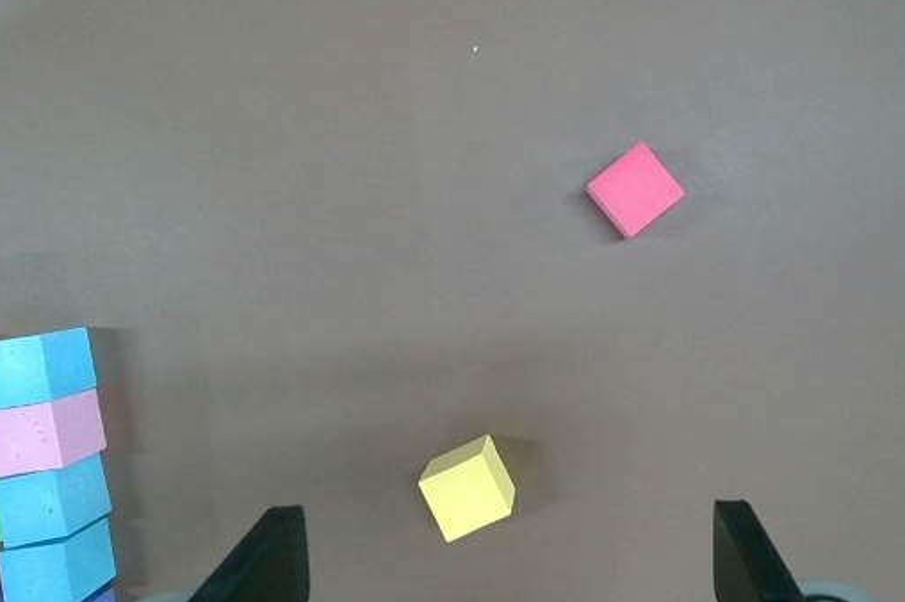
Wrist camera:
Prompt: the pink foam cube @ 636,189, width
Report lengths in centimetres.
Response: 6 cm

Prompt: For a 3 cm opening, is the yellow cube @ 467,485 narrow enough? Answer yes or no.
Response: No

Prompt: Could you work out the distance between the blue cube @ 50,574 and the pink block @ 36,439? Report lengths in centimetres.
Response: 12 cm

